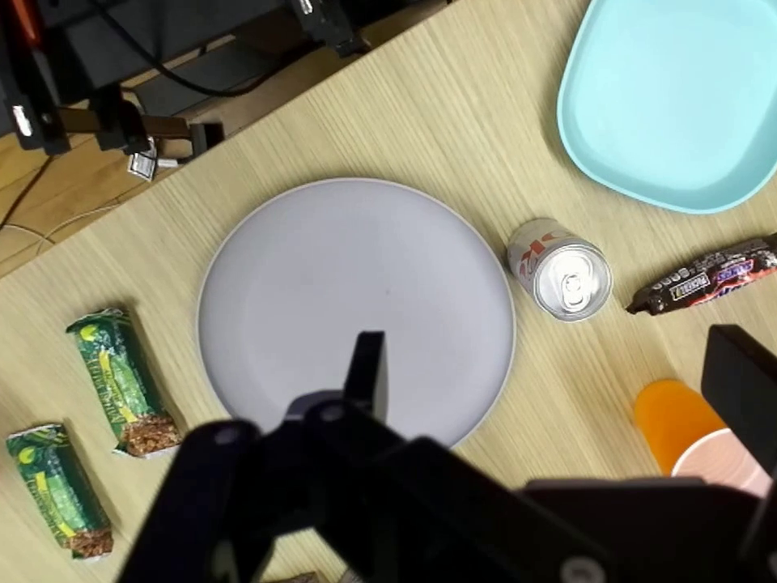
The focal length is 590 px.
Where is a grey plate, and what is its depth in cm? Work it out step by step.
Pixel: (357, 283)
Opposite edges: (200, 292), (515, 322)
Apparent size = sqrt((515 - 200)^2 + (322 - 292)^2) = 316 px
True size ≈ 26.0 cm
Depth = focal length * true size / apparent size = 590 * 26.0 / 316 = 48.5 cm
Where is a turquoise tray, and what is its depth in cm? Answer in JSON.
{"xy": [689, 104], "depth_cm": 46.9}
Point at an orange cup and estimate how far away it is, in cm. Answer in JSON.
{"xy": [672, 420], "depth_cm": 46.8}
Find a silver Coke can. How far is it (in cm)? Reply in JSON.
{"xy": [559, 270], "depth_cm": 39.5}
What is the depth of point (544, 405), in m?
0.537
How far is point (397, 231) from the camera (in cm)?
48.2
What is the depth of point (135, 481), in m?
0.538
